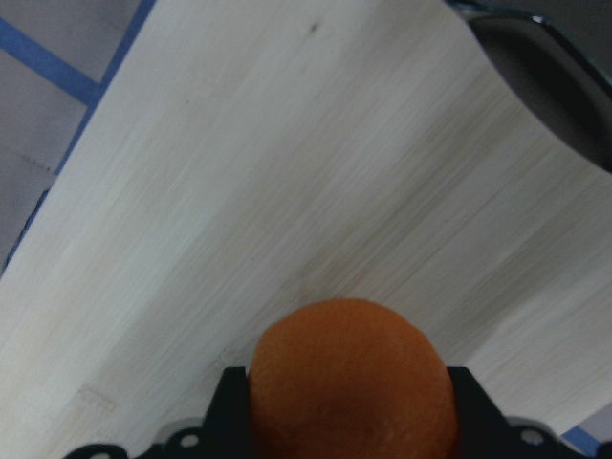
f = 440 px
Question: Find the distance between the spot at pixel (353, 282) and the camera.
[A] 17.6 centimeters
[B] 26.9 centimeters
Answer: [A]

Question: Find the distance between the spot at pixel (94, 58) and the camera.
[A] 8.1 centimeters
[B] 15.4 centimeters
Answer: [B]

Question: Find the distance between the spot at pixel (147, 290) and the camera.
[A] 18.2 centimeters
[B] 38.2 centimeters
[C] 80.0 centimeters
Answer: [A]

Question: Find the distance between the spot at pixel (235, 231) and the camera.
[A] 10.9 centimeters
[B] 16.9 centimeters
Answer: [B]

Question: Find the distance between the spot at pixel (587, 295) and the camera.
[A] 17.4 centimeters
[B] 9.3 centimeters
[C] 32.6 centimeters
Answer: [A]

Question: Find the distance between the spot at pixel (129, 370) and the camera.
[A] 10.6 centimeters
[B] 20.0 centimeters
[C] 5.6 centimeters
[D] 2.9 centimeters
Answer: [B]

